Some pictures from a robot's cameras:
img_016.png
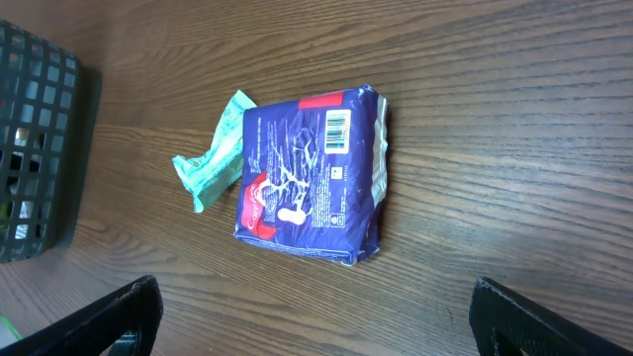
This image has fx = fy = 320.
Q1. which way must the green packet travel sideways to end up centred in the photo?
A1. Right.

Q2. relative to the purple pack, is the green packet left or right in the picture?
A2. Left.

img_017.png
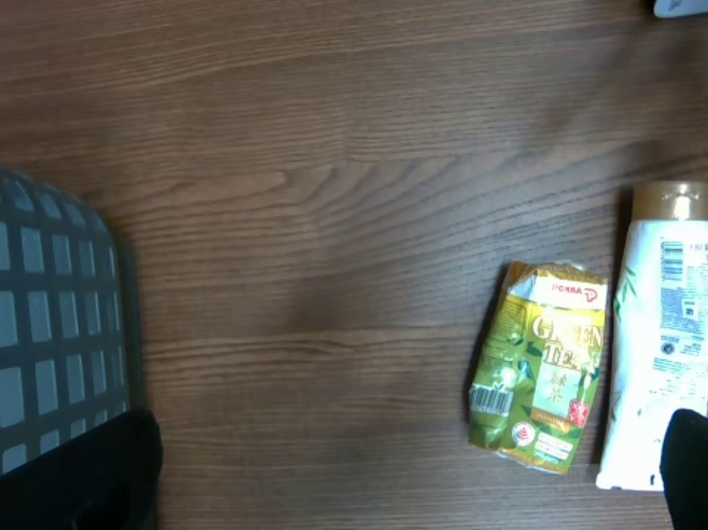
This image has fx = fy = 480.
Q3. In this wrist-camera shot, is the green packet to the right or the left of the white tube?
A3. Left.

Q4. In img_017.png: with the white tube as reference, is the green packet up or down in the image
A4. Down.

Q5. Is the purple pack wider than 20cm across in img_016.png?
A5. No.

